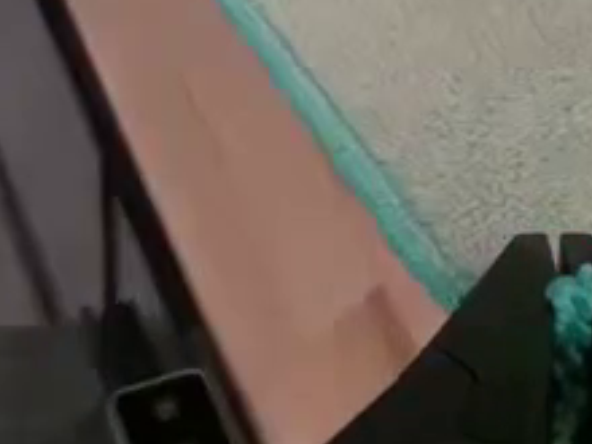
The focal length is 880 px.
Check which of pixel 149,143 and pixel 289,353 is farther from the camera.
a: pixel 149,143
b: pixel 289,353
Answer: a
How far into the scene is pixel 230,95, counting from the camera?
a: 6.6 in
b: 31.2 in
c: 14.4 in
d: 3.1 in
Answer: c
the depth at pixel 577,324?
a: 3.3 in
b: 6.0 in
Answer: a
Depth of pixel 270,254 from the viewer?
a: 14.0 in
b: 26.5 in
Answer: a
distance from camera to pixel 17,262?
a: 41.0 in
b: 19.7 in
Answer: b
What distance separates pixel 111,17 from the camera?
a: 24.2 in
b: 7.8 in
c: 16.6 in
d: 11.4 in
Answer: c
